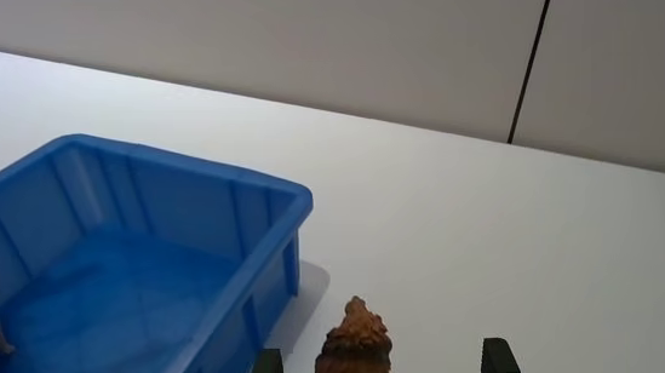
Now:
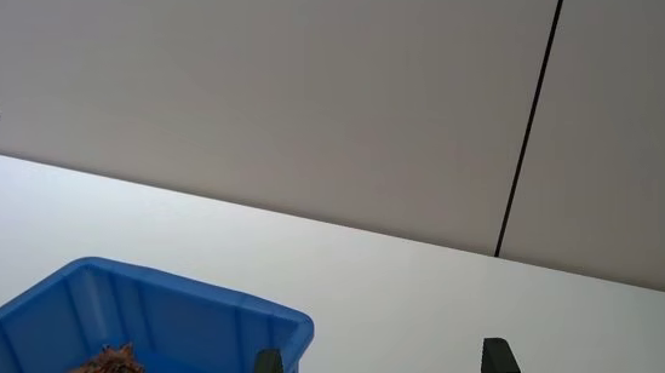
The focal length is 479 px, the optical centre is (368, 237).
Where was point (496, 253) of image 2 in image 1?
[509, 139]
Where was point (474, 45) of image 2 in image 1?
out of view
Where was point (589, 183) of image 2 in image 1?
[613, 57]
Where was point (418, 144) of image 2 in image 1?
[426, 17]
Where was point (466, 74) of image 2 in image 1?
out of view
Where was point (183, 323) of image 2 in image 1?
[177, 202]
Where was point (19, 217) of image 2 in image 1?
[6, 108]
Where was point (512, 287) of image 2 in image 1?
[524, 173]
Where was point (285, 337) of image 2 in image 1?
[282, 208]
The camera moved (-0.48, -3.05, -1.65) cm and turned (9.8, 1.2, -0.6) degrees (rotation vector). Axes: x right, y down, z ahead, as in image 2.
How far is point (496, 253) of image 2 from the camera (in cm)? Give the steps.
Same point in image 1: (509, 139)
Lens distortion: small
Corrected for the turn = (509, 139) rotated by (-9.8, -1.2, 0.6) degrees = (496, 224)
Disparity in y = 224 - 253 = -29 px
Pixels from centre = 224 - 237 = -13 px
Depth = (focal length * move down - pixels from centre * move ahead) / disparity = (479 * (-3.05) - (-13) * (-1.65)) / (-29) = (-1460.95 - 21.45) / (-29) = -1482.4 / (-29) = 51.1 cm
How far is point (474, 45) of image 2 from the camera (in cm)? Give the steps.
Same point in image 1: out of view, so can't triangulate
Depth by eye ≈ 42.3 cm
